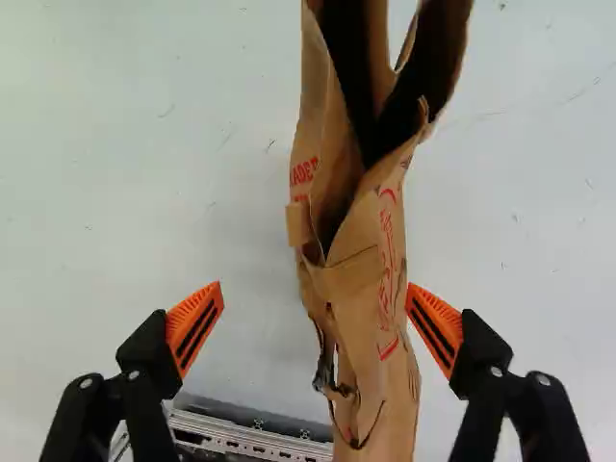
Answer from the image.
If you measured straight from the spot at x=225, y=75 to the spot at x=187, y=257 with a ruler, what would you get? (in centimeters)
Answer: 33.7 centimeters or so.
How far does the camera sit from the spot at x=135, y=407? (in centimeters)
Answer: Looks like 9.0 centimeters.
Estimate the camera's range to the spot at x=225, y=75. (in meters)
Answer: I'd say 0.389 meters.
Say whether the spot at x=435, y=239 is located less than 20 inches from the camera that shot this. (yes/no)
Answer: Yes
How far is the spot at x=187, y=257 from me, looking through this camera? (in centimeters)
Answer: About 45.6 centimeters from the camera.
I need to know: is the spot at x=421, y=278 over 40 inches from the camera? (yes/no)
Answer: No
